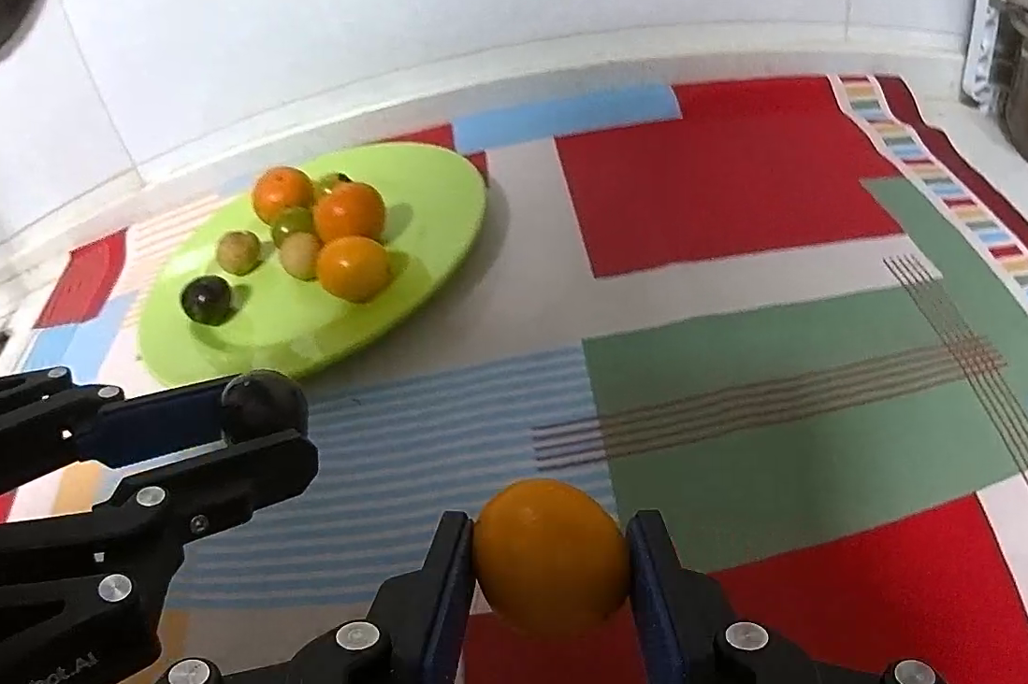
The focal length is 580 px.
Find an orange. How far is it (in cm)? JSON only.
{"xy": [549, 549], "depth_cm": 10.0}
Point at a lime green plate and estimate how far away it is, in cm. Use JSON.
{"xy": [289, 326], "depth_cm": 27.0}
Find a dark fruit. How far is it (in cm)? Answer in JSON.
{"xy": [258, 402], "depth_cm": 13.7}
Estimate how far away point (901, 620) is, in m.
0.144
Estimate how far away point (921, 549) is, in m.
0.157
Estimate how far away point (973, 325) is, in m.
0.214
